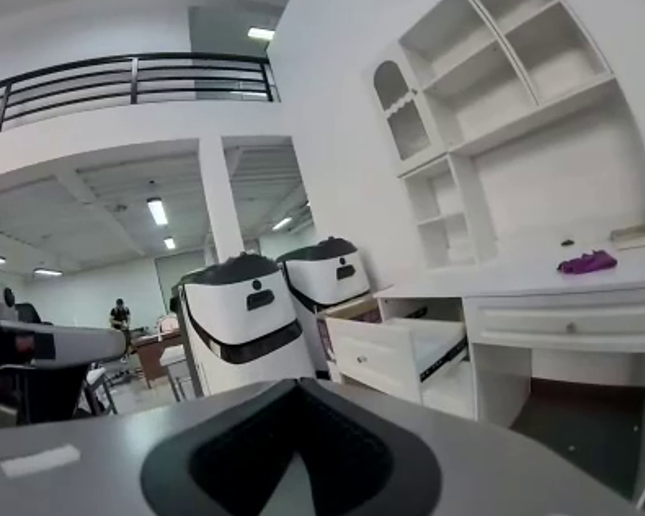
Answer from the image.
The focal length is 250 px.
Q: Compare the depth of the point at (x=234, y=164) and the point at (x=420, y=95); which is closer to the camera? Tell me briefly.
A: Closer: the point at (x=420, y=95)
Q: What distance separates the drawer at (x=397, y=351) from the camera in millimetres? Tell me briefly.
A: I'd say 590 mm.
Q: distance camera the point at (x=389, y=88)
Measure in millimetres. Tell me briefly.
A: The camera is 1082 mm from the point at (x=389, y=88).
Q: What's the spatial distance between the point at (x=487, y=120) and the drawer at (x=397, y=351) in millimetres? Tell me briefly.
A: ~1105 mm
